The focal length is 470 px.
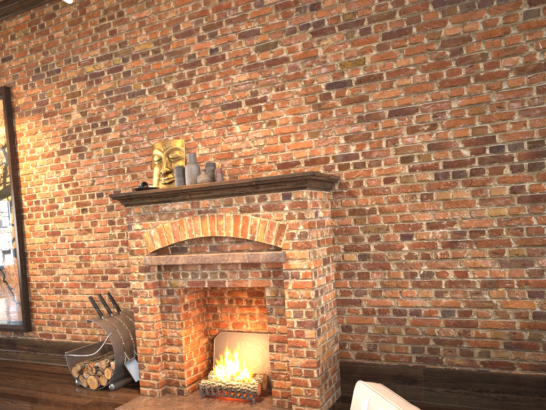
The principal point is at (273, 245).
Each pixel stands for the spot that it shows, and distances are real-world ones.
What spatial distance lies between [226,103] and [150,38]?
115cm

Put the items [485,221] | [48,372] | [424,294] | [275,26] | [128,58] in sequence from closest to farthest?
[485,221] < [424,294] < [275,26] < [128,58] < [48,372]

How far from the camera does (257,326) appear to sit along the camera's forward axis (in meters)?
4.44

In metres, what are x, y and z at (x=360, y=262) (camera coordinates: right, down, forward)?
(0.74, 0.14, 4.00)

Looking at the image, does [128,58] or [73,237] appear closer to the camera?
[128,58]

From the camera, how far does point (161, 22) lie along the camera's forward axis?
4.72 m

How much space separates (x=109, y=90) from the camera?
5072 millimetres

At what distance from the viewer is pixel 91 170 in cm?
527

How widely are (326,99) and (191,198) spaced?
1424 mm

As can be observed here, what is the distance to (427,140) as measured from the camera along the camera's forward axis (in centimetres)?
370

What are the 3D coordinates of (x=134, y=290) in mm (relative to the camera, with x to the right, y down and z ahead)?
(-1294, 416, 4404)

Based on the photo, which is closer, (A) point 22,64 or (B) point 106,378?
(B) point 106,378

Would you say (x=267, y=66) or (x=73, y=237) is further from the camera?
(x=73, y=237)

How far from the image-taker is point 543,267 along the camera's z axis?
3.41 m

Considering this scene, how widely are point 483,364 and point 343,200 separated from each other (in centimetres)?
169

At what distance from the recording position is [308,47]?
4.07 m

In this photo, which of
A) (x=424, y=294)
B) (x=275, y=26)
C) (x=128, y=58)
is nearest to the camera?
(x=424, y=294)

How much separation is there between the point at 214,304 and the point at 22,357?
305 centimetres

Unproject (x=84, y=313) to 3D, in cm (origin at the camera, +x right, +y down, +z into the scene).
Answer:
(-218, 78, 547)

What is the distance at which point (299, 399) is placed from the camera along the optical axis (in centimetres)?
373

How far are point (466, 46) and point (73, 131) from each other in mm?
4130

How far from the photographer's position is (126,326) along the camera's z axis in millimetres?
4810

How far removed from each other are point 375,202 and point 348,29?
1.44m
